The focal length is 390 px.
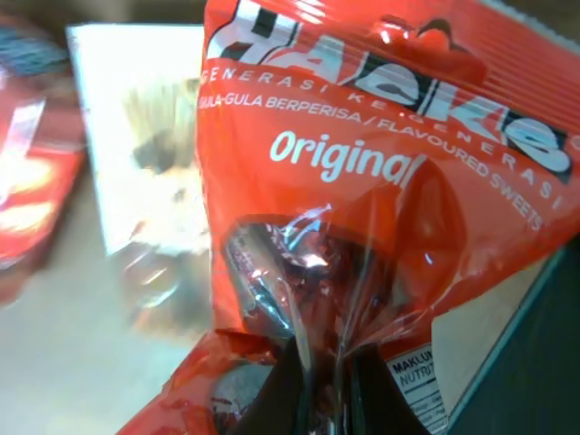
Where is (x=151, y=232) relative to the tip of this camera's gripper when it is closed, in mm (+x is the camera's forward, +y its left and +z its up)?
(87, 70, 27)

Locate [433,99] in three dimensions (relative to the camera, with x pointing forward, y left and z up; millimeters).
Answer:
(80, -30, 25)

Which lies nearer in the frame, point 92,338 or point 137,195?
point 137,195

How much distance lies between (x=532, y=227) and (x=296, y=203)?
0.169ft

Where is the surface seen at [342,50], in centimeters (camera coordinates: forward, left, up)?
(8.6, -1.2, 3.7)

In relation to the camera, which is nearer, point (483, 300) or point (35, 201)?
point (483, 300)

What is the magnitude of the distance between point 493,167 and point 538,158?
0.035 feet

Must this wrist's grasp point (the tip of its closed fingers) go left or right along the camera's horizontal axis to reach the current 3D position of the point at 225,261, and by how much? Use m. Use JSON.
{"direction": "left", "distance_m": 0.023}

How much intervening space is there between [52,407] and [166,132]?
0.269 m

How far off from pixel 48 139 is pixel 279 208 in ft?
0.465

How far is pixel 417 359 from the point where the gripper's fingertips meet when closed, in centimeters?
2.4

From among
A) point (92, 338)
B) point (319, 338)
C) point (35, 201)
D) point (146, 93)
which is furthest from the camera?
point (92, 338)

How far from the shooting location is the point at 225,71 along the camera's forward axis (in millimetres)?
92

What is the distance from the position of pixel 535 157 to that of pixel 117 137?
0.511 feet

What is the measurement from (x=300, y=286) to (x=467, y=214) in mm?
38

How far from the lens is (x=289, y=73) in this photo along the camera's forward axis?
0.287ft

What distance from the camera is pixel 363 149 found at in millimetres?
79

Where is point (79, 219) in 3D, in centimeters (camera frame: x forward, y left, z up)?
(23.3, 11.8, -0.1)

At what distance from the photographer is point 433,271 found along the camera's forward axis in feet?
0.267

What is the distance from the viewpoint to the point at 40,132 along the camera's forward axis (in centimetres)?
17.4

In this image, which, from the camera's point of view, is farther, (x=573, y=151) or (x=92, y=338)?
(x=92, y=338)

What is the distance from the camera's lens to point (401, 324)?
0.272 feet

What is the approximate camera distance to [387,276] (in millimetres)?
80

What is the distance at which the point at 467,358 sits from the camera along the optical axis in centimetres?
18.4

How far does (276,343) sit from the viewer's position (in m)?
0.090

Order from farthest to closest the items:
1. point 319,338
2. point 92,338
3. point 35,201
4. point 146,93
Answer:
point 92,338, point 35,201, point 146,93, point 319,338

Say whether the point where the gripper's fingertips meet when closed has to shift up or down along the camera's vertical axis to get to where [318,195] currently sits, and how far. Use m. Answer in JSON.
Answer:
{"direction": "up", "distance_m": 0.038}
